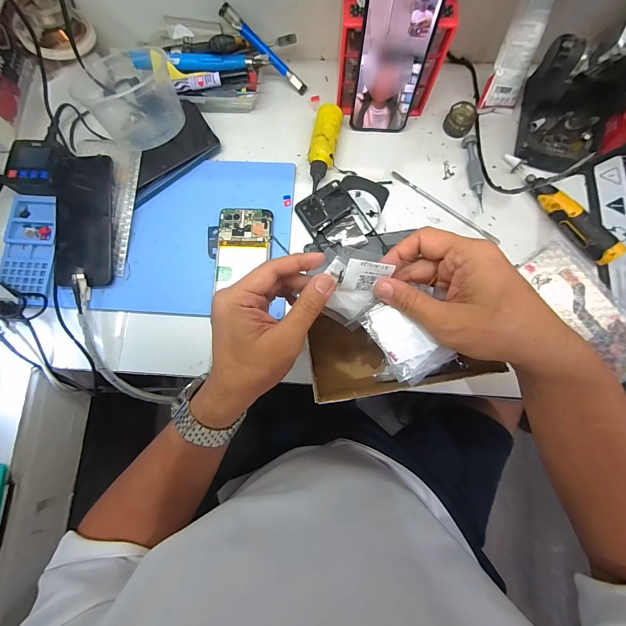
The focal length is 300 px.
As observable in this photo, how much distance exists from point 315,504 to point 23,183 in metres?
0.53

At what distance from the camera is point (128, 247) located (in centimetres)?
38.7

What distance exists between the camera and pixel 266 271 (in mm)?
237

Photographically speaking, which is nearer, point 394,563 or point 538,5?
point 394,563

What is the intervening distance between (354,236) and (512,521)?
119.3cm

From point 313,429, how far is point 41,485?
0.38 metres

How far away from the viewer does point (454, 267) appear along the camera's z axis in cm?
22.3

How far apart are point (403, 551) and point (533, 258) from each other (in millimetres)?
367

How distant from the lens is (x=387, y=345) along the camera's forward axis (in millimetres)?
255

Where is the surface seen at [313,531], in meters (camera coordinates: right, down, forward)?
(-0.001, 0.203, 0.283)

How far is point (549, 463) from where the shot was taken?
0.912 feet

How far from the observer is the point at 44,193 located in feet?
1.24

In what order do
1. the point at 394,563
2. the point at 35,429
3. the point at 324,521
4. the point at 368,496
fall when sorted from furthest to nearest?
the point at 35,429 > the point at 368,496 > the point at 324,521 > the point at 394,563

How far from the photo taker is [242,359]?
0.23 m

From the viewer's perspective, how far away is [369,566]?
0.859ft

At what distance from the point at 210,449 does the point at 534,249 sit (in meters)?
0.46

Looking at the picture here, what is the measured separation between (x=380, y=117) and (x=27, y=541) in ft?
2.40

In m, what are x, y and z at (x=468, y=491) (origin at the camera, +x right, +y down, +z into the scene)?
(0.252, 0.289, 0.500)

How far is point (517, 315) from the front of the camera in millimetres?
205

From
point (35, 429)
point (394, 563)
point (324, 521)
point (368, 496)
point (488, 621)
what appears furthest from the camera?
point (35, 429)

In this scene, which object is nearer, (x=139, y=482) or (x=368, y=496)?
(x=139, y=482)

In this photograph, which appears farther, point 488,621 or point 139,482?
point 139,482

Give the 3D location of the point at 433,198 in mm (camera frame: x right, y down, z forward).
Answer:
(165, -158, 415)
